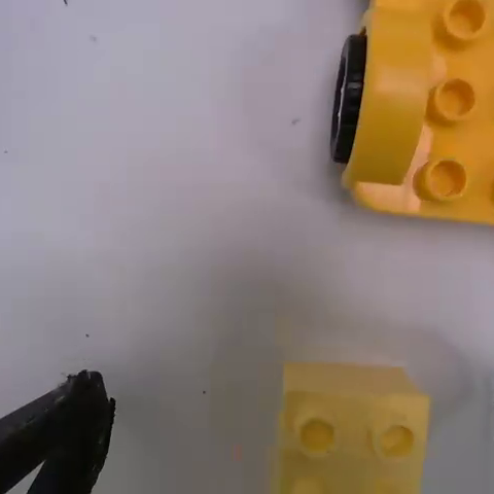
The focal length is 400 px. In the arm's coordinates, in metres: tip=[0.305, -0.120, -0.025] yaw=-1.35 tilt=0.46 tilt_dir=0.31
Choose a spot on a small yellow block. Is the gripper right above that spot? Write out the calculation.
Small yellow block: at (352, 417)
Going straight down, the gripper lands at: (302, 396)
Offset right in the picture ≈ 0.011 m
Offset up in the picture ≈ 0.000 m
Picture right, in the arm's axes = (cos(yaw), sin(yaw)) = (cos(-1.35), sin(-1.35)) = (0.219, -0.976)
Picture up, in the arm's axes = (-sin(yaw), cos(yaw)) = (0.976, 0.219)
Move = offset right × picture right + offset up × picture up = 0.011 × (0.219, -0.976) + 0.000 × (0.976, 0.219) = (0.002, -0.011) m
New position = tip + move = (0.305, -0.120) + (0.002, -0.011) = (0.307, -0.131) m
Length of the move = √(0.002² + (-0.011)²) = 0.011 m
Lined up (within 0.02 m)? 0.011 < 0.02, so yes
